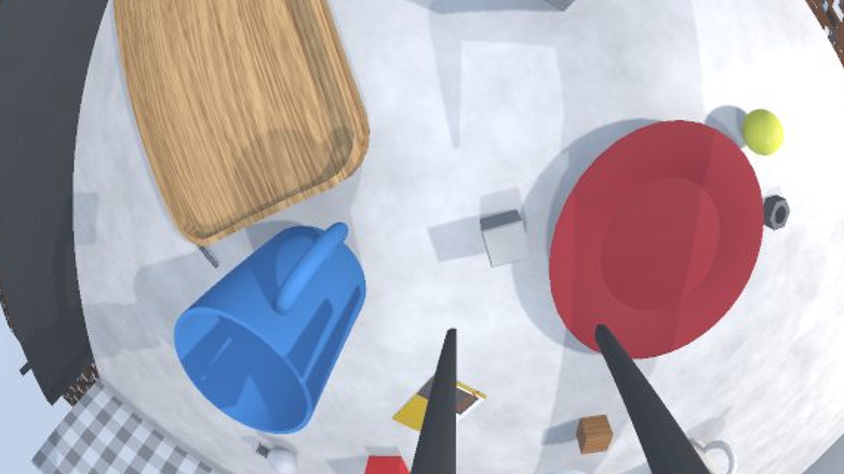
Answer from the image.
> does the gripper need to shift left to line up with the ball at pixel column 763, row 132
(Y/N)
N
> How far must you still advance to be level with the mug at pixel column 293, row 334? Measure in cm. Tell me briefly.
That'd be 0.7 cm.
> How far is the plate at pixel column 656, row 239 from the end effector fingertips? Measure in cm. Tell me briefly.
The gap is 15.1 cm.
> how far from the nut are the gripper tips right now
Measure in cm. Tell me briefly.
The gap is 26.8 cm.
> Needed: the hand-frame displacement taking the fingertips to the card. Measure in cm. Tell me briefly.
Shift 6.7 cm left, 16.0 cm down and 9.8 cm forward.
